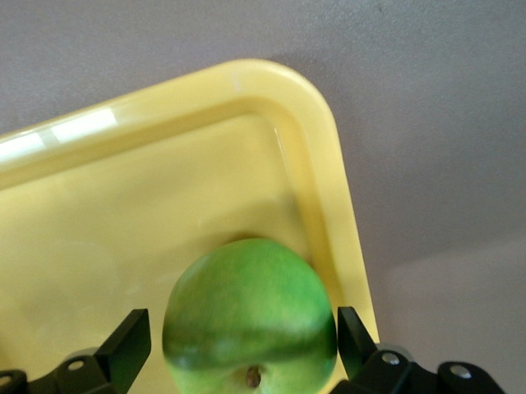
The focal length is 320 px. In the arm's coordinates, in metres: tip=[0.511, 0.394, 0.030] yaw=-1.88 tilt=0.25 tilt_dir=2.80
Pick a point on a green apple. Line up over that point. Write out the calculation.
Green apple: at (249, 327)
Spot straight below the gripper: (243, 313)
Offset right in the picture ≈ 0.005 m
Offset up in the picture ≈ 0.023 m (as if seen from straight overhead; perspective puts the point's pixel below the landing spot)
Picture right, in the arm's axes = (cos(yaw), sin(yaw)) = (cos(-1.88), sin(-1.88)) = (-0.304, -0.953)
Picture up, in the arm's axes = (-sin(yaw), cos(yaw)) = (0.953, -0.304)
Move = offset right · picture right + offset up · picture up = 0.005 · (-0.304, -0.953) + 0.023 · (0.953, -0.304) = (0.020, -0.012) m
Goal = tip + move = (0.511, 0.394) + (0.020, -0.012) = (0.531, 0.382) m
Distance to move = √(0.020² + (-0.012)²) = 0.023 m
Lined up before the move (within 0.02 m)? 0.023 ≥ 0.02, so no
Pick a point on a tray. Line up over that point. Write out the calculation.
Tray: at (125, 188)
Spot straight below the gripper: (243, 313)
Offset right in the picture ≈ -0.063 m
Offset up in the picture ≈ 0.060 m
Picture right, in the arm's axes = (cos(yaw), sin(yaw)) = (cos(-1.88), sin(-1.88)) = (-0.304, -0.953)
Picture up, in the arm's axes = (-sin(yaw), cos(yaw)) = (0.953, -0.304)
Move = offset right · picture right + offset up · picture up = -0.063 · (-0.304, -0.953) + 0.060 · (0.953, -0.304) = (0.076, 0.042) m
Goal = tip + move = (0.511, 0.394) + (0.076, 0.042) = (0.587, 0.436) m
Distance to move = √(0.076² + 0.042²) = 0.087 m
Lined up before the move (within 0.02 m)? 0.087 ≥ 0.02, so no
